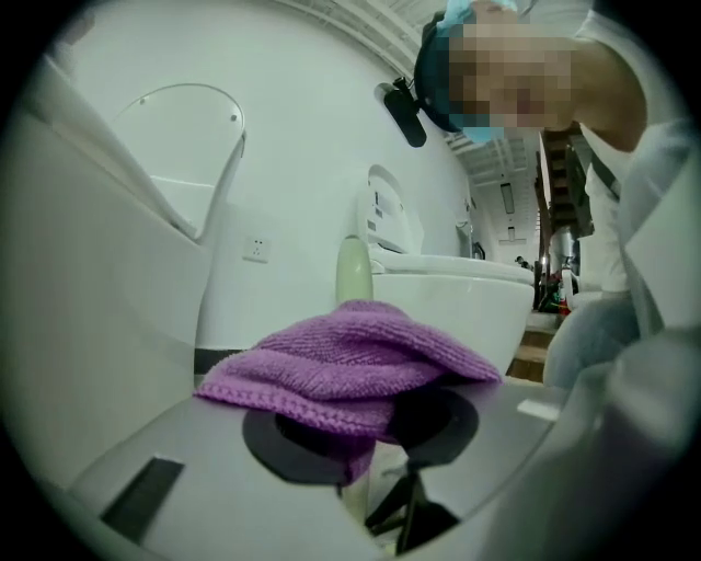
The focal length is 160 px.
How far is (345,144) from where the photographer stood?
0.740 metres

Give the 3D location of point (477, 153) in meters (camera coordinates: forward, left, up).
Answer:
(1.847, -1.993, 1.985)

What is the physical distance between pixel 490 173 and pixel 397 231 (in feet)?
9.951

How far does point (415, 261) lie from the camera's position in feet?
1.353

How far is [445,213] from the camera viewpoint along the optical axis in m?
1.480

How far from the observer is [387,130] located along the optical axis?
3.105ft

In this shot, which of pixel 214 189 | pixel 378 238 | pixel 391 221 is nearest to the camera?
pixel 214 189

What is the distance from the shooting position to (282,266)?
1.923 feet

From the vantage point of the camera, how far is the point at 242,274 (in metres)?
0.505

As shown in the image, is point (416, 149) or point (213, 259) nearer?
point (213, 259)

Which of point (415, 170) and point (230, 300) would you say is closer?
point (230, 300)

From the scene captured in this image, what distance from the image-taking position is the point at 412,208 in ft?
2.881

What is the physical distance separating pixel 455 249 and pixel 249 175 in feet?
6.263

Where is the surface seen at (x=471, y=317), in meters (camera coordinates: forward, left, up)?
(0.315, -0.269, -0.083)

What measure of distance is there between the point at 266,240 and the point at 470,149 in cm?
292.0

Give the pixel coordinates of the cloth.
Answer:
(351,362)

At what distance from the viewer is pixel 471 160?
2.027m

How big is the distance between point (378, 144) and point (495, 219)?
414.4cm
